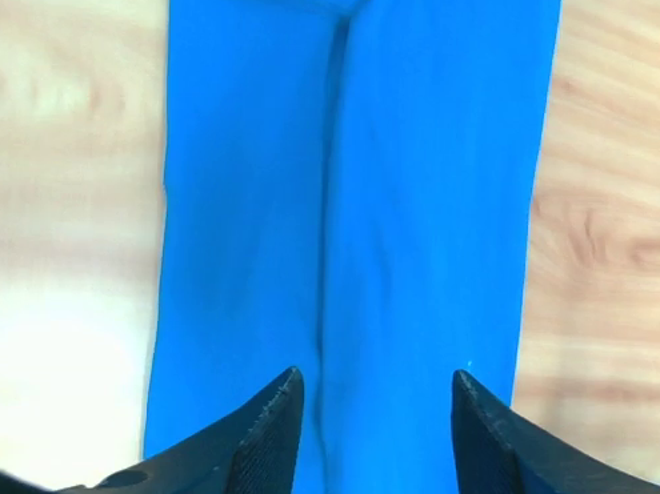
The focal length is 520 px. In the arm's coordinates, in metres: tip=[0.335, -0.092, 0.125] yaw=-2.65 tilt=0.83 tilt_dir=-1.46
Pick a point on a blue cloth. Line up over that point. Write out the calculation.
Blue cloth: at (354, 137)
Spot straight below the gripper: (297, 336)
Error right in the picture ~ 0.026 m
Error up in the picture ~ 0.091 m
Picture right, in the arm's axes = (cos(yaw), sin(yaw)) = (cos(-2.65), sin(-2.65)) = (-0.882, -0.472)
Picture up, in the arm's axes = (-sin(yaw), cos(yaw)) = (0.472, -0.882)
Move = error right * picture right + error up * picture up = 0.026 * (-0.882, -0.472) + 0.091 * (0.472, -0.882) = (0.020, -0.093) m
Goal = tip + move = (0.335, -0.092) + (0.020, -0.093) = (0.355, -0.185) m
Length of the move = sqrt(0.020**2 + (-0.093)**2) = 0.095 m
Already lined up (within 0.02 m)? 0.095 >= 0.02, so no
